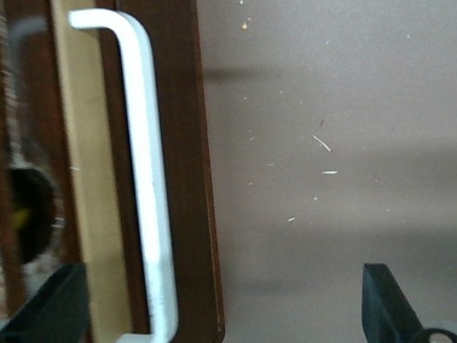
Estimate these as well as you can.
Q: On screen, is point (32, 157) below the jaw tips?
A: No.
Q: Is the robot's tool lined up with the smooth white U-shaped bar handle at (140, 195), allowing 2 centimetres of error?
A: No.
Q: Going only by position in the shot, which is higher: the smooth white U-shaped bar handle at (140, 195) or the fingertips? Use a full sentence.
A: The smooth white U-shaped bar handle at (140, 195) is higher in the shot.
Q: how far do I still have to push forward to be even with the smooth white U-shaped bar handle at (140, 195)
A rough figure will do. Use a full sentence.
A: The forward offset of the smooth white U-shaped bar handle at (140, 195) from the gripper's fingertips along the gripper's axis is 4 centimetres.
